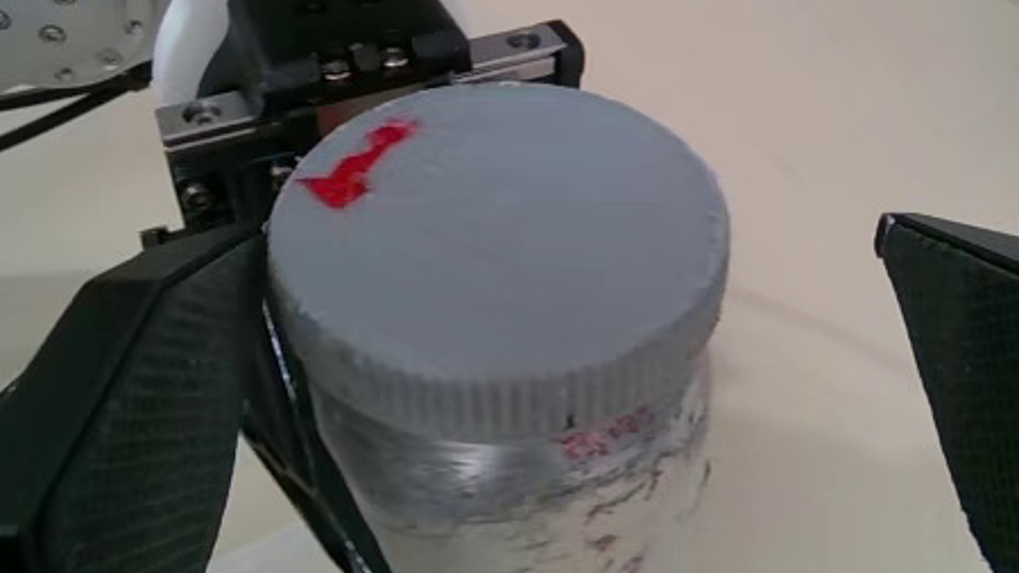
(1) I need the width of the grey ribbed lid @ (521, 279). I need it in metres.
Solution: I'd estimate 0.05 m.
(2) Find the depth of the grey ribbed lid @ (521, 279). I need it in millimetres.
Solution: Its depth is about 88 mm.
